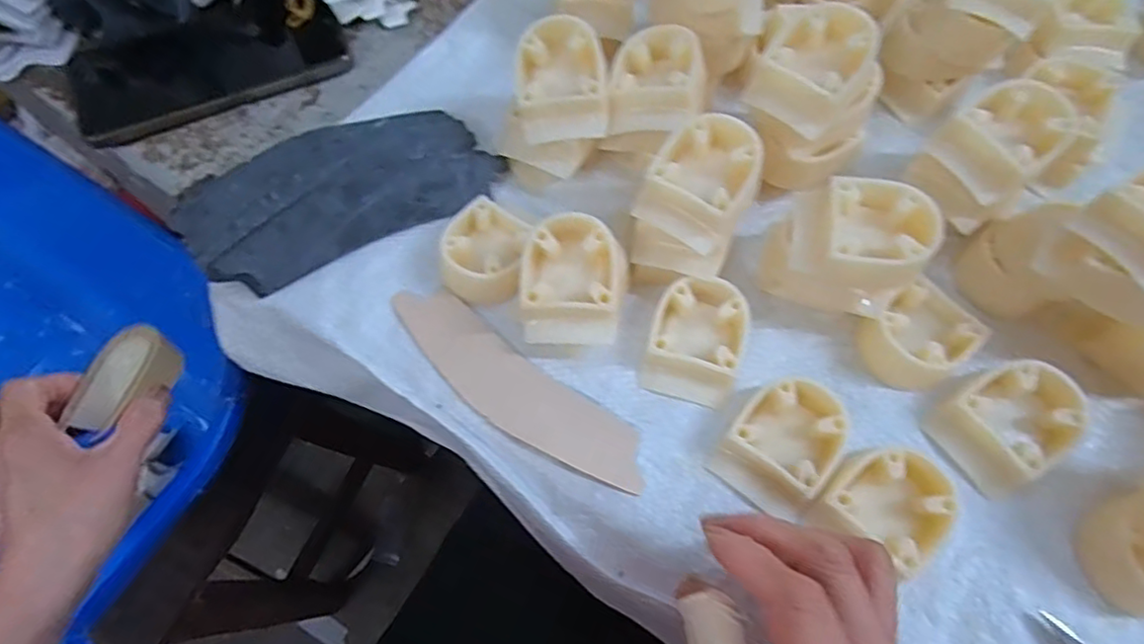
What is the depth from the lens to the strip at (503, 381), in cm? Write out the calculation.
Edge pixels: (391, 299), (643, 485)
Real size across the view ~ 15.6 cm
Size in the image = sqrt((643 - 391)**2 + (485 - 299)**2) = 313 px
Focal length ~ 610 px
Distance = focal length * real size / size in the image = 610 * 15.6 / 313 = 30.4 cm
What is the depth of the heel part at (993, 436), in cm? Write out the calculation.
Edge pixels: (957, 466), (1064, 373)
Real size across the view ~ 6.6 cm
Size in the image = sqrt((1064 - 957)**2 + (466 - 373)**2) = 142 px
Distance = focal length * real size / size in the image = 610 * 6.6 / 142 = 28.4 cm
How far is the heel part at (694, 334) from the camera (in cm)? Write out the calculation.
Edge pixels: (712, 278), (681, 399)
Real size across the view ~ 6.2 cm
Size in the image = sqrt((712 - 681)**2 + (399 - 278)**2) = 125 px
Distance = focal length * real size / size in the image = 610 * 6.2 / 125 = 30.3 cm
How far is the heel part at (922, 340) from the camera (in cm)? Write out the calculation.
Edge pixels: (873, 375), (956, 302)
Real size across the view ~ 5.5 cm
Size in the image = sqrt((956 - 873)**2 + (375 - 302)**2) = 111 px
Distance = focal length * real size / size in the image = 610 * 5.5 / 111 = 30.2 cm
